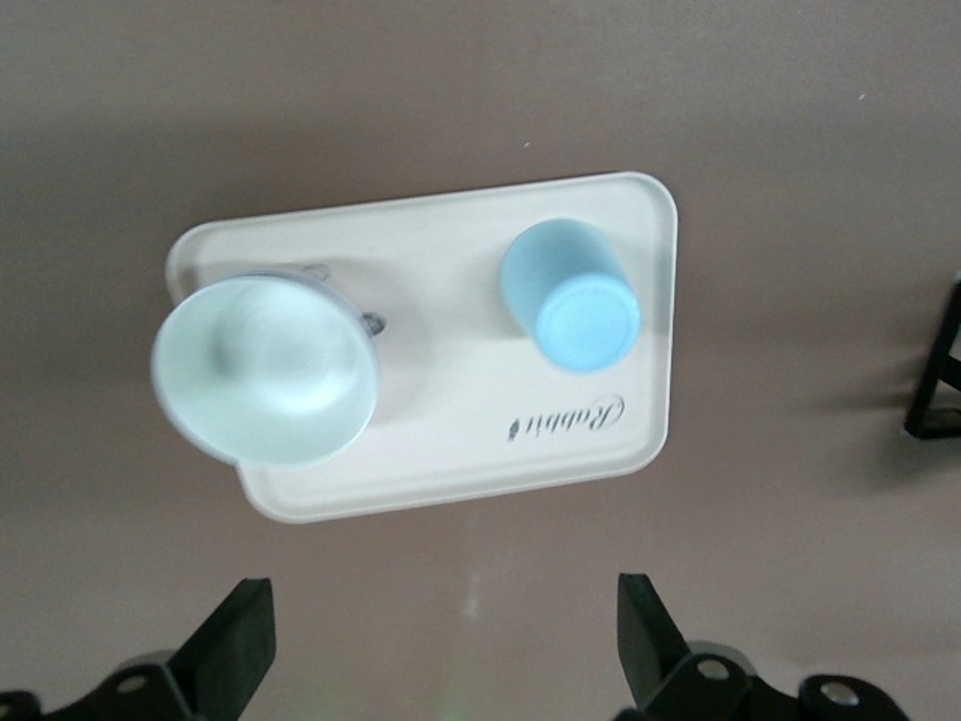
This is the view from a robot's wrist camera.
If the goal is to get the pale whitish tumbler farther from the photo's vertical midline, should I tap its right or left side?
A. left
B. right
B. right
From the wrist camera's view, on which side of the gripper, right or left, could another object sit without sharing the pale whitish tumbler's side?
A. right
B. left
A. right
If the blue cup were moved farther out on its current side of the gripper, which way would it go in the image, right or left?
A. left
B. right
B. right
